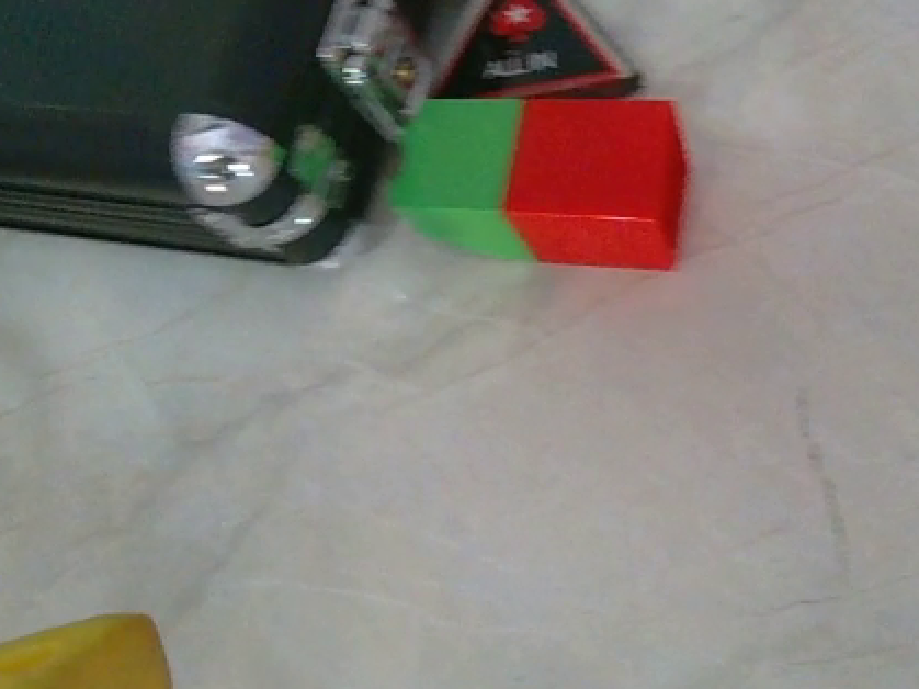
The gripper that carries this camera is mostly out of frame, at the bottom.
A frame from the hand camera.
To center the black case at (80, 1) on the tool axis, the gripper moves 12.3 centimetres left and 5.3 centimetres up.
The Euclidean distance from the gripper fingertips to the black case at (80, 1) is 20.5 centimetres.
